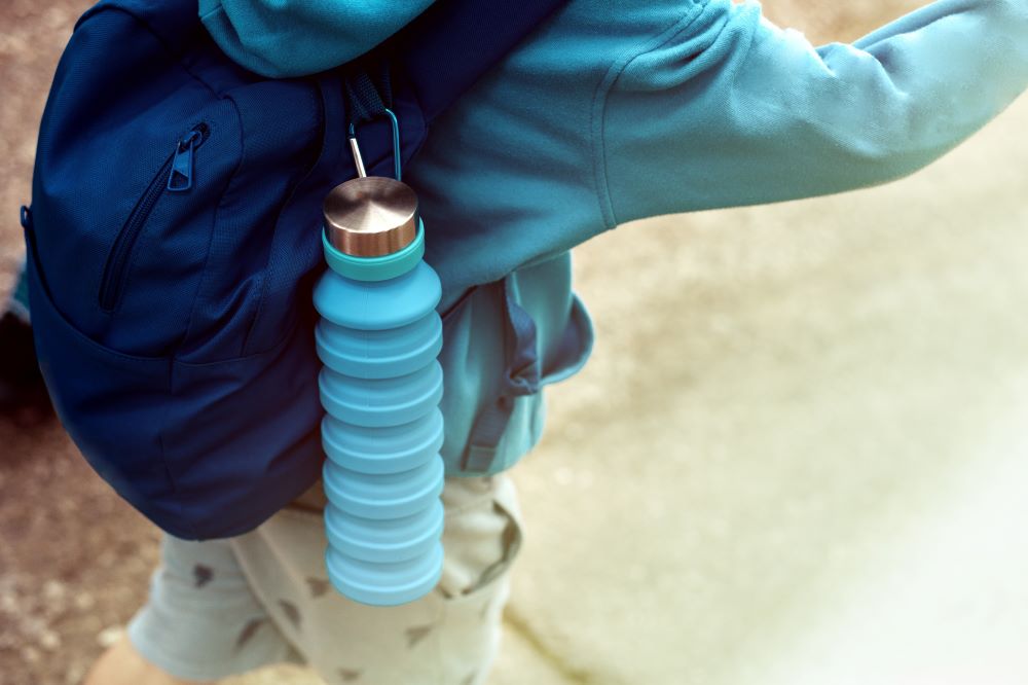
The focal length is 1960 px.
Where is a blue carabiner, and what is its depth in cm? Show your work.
Location: (395, 147)
Edges: (354, 160), (399, 135)
Apparent size = √((399 - 354)² + (160 - 135)²) = 51 px
Actual size ≈ 2.8 cm
Distance from the camera = focal length · actual size / apparent size = 1960 · 2.8 / 51 = 107.6 cm
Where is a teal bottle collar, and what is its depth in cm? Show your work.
Location: (375, 263)
Edges: (329, 265), (424, 254)
Apparent size = √((424 - 329)² + (265 - 254)²) = 96 px
Actual size ≈ 5.1 cm
Distance from the camera = focal length · actual size / apparent size = 1960 · 5.1 / 96 = 104.1 cm
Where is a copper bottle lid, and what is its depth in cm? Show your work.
Location: (371, 216)
Edges: (325, 221), (416, 212)
Apparent size = √((416 - 325)² + (221 - 212)²) = 91 px
Actual size ≈ 4.9 cm
Distance from the camera = focal length · actual size / apparent size = 1960 · 4.9 / 91 = 105.5 cm
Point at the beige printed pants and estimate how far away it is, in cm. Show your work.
Location: (323, 623)
Edges: (129, 626), (508, 583)
Apparent size = √((508 - 129)² + (626 - 583)²) = 381 px
Actual size ≈ 25.9 cm
Distance from the camera = focal length · actual size / apparent size = 1960 · 25.9 / 381 = 133.2 cm
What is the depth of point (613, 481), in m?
1.789
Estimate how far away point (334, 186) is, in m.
1.059
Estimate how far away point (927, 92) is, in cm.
104.5
